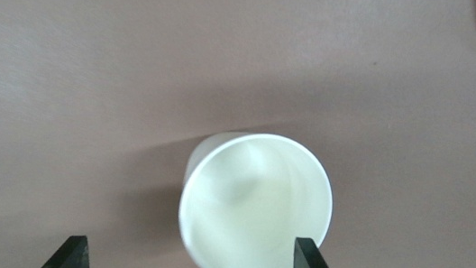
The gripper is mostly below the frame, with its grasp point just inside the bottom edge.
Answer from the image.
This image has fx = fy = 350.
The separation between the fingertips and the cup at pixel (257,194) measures 85 mm.
